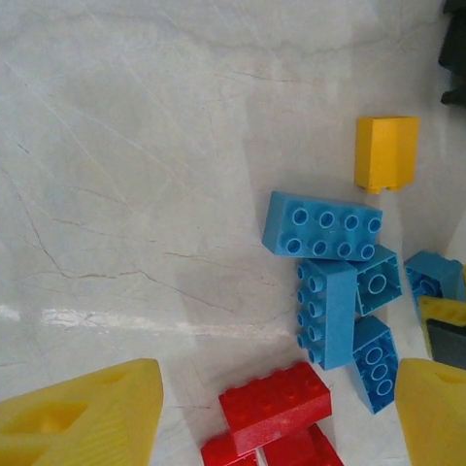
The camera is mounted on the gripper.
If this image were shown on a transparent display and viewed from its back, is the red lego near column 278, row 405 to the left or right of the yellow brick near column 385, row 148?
right
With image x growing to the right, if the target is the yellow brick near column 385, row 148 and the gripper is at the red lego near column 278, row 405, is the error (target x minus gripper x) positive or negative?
positive
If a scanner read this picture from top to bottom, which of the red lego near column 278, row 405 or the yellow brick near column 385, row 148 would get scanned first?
the yellow brick
